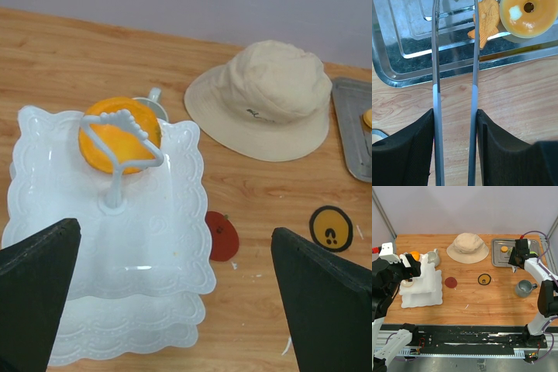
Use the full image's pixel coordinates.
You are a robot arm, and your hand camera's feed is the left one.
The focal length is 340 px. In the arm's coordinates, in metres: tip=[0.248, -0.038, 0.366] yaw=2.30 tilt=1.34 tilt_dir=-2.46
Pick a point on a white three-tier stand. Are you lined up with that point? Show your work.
White three-tier stand: at (66, 194)
Going straight down, the gripper lands at: (149, 277)
Offset right in the picture ≈ -0.065 m
Offset up in the picture ≈ 0.056 m
Picture right, in the arm's axes = (cos(yaw), sin(yaw)) = (cos(2.30), sin(2.30)) = (-0.666, 0.746)
Picture up, in the arm's axes = (-sin(yaw), cos(yaw)) = (-0.746, -0.666)
Move = offset right × picture right + offset up × picture up = -0.065 × (-0.666, 0.746) + 0.056 × (-0.746, -0.666) = (0.002, -0.086) m
Target = tip + move = (0.248, -0.038) + (0.002, -0.086) = (0.250, -0.124) m
Distance to move = √(0.002² + (-0.086)²) = 0.086 m
Lined up (within 0.02 m)? 0.086 ≥ 0.02, so no
